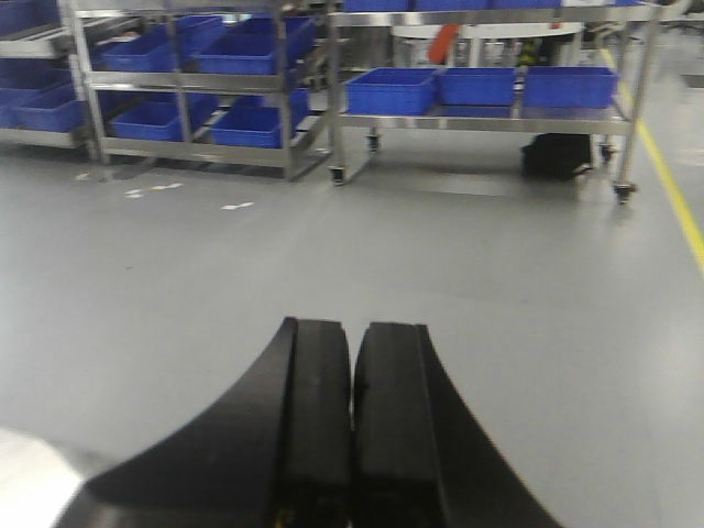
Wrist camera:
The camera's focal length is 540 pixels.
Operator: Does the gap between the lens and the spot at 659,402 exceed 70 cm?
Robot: Yes
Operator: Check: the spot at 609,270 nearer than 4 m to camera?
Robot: Yes
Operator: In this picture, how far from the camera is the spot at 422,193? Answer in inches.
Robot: 105.0
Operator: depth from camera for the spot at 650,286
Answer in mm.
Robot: 1844
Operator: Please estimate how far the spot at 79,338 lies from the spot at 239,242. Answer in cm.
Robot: 75.6
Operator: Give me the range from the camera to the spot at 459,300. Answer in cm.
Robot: 183.4
